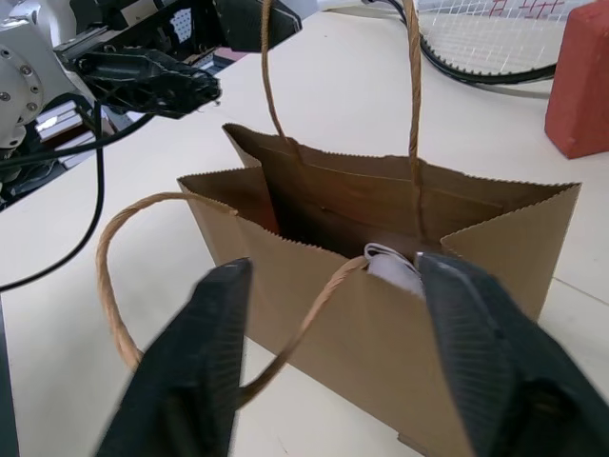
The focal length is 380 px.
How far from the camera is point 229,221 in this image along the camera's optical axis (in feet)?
0.60

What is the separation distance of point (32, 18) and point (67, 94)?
4.2 centimetres

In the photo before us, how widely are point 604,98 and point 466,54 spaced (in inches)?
8.45

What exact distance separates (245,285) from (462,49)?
0.53 m

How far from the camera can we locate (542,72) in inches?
15.53

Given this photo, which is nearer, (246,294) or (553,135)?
(246,294)

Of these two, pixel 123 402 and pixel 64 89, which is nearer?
pixel 123 402

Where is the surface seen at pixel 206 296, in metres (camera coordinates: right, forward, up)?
(-0.019, 0.077, -0.014)

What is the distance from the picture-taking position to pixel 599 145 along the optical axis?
330 millimetres

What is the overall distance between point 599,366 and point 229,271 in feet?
0.79

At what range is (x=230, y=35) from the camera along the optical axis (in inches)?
8.03

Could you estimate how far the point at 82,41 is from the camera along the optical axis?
184 millimetres

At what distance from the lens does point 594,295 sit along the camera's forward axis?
0.24m

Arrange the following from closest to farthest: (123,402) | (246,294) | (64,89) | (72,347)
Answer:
(123,402), (246,294), (64,89), (72,347)

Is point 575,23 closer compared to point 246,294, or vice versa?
point 246,294

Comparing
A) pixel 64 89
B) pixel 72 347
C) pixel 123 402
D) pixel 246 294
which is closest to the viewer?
pixel 123 402

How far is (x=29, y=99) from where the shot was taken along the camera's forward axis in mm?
219

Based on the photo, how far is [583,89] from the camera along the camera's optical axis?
0.30 m

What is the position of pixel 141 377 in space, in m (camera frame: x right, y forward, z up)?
(-0.027, 0.063, -0.025)

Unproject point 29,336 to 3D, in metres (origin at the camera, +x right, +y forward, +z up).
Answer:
(-0.256, 0.352, -0.103)

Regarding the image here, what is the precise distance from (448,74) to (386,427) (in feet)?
1.37

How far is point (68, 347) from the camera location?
0.34 m

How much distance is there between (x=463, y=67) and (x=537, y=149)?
175 millimetres
